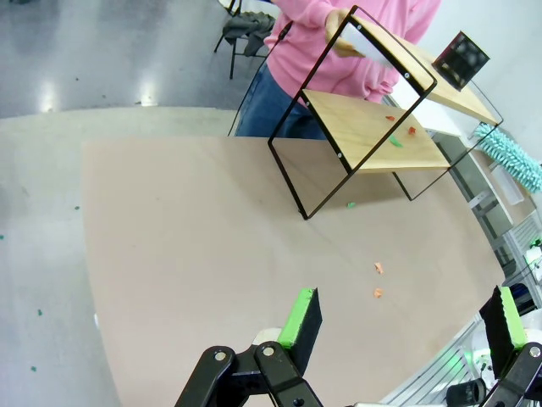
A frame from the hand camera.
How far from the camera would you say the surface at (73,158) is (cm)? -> approx. 130.2cm
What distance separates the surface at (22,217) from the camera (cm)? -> approx. 101.7cm
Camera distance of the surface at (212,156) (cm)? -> approx. 66.6cm
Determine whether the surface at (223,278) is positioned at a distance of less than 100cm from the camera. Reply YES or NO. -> YES
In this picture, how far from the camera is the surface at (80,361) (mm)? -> approx. 904mm
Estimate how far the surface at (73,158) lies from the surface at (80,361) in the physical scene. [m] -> approx. 0.985m
